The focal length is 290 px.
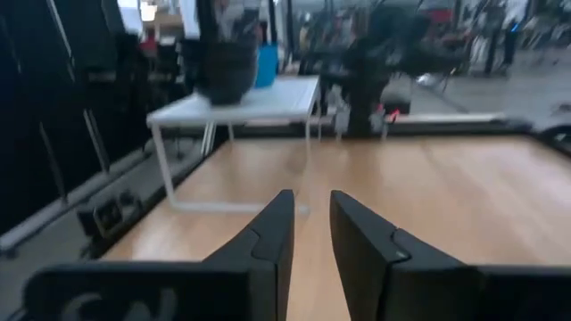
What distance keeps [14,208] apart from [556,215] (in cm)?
250.4

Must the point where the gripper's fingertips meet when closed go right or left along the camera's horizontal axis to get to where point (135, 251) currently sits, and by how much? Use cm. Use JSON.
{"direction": "left", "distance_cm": 20.3}

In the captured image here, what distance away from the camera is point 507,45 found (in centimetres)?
349.0

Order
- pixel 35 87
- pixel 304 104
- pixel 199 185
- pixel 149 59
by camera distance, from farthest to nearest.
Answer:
1. pixel 35 87
2. pixel 149 59
3. pixel 199 185
4. pixel 304 104

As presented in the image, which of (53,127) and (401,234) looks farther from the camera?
(53,127)

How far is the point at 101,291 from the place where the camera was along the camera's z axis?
3.4cm

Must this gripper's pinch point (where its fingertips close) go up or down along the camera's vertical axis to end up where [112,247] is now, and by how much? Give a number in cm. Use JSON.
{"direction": "down", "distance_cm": 9.8}

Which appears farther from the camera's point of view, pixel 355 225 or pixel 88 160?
pixel 88 160

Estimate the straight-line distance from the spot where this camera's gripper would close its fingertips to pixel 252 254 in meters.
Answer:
0.052

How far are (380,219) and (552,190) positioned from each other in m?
0.555

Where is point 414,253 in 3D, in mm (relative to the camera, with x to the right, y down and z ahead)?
(28, 20, 62)

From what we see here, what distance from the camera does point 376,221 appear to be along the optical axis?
77mm

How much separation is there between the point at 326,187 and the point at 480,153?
360 millimetres

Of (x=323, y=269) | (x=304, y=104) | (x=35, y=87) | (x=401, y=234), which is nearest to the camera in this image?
(x=401, y=234)

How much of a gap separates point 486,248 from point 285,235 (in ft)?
1.242

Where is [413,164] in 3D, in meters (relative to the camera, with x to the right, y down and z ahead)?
(0.261, 0.006, 0.590)

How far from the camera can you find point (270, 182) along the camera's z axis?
562 millimetres

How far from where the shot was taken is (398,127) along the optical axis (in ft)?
2.475

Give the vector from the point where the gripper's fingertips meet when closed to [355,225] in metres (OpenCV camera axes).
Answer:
(0.008, -0.001, -0.031)

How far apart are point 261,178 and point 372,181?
0.212 metres

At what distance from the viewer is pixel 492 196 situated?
0.456 m

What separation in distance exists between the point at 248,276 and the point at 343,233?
5.9 cm

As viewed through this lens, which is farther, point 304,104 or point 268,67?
point 268,67

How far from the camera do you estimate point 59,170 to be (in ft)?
6.619

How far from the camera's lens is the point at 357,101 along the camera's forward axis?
0.704 meters

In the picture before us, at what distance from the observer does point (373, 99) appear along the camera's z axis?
27.46 inches

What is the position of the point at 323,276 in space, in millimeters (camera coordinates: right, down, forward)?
(42, 129, 323)
